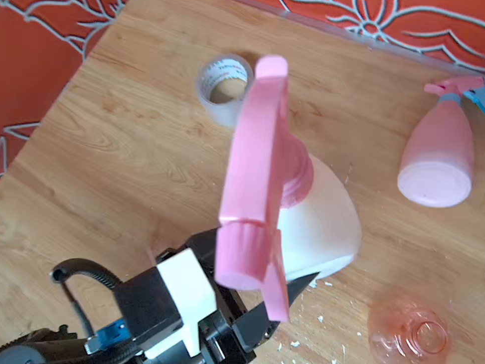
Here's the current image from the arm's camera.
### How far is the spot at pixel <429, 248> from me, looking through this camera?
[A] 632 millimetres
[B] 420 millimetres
B

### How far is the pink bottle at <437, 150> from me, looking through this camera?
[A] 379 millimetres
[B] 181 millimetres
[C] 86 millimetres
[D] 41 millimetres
A

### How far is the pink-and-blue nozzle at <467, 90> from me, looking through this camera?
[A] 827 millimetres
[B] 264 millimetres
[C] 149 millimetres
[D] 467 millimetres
D

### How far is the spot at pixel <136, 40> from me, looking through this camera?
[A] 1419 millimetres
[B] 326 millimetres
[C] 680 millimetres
C

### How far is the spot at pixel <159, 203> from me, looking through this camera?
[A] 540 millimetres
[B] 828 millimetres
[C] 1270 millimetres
A

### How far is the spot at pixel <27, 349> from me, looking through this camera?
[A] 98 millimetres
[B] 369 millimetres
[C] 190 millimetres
C

